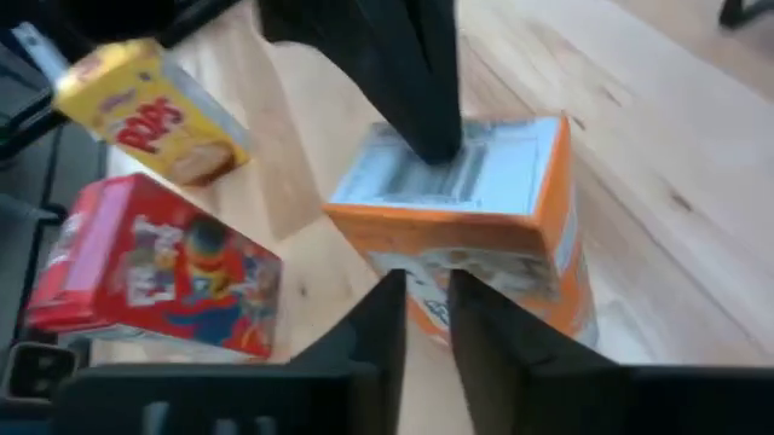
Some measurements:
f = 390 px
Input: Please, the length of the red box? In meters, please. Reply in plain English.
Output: It's 0.130m long.
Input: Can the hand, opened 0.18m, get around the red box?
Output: yes
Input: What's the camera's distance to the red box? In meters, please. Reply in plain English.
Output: Close to 0.192m.
